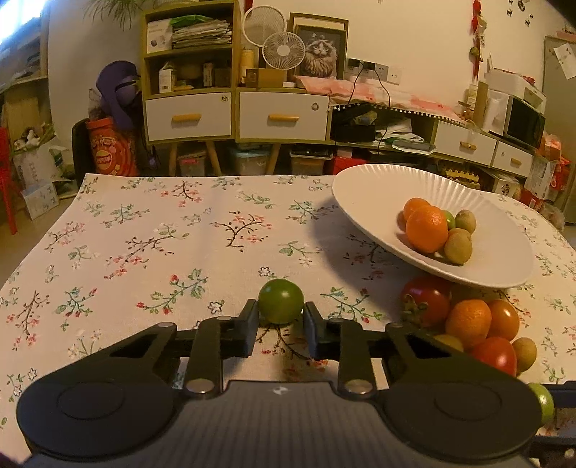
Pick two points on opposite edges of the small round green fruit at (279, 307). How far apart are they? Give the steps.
Actual span ≈ 2.7 cm
Edges: (278, 326), (283, 279)
Apparent span = √((283 − 278)² + (326 − 279)²) = 47 px
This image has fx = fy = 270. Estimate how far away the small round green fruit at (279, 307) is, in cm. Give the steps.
Depth = focal length × actual span ÷ apparent span = 270 × 2.7 ÷ 47 = 15.5 cm
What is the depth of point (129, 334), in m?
0.14
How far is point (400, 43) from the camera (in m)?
0.99
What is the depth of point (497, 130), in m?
1.02
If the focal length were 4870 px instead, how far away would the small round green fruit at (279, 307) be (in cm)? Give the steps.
Depth = focal length × actual span ÷ apparent span = 4870 × 2.7 ÷ 47 = 279.8 cm
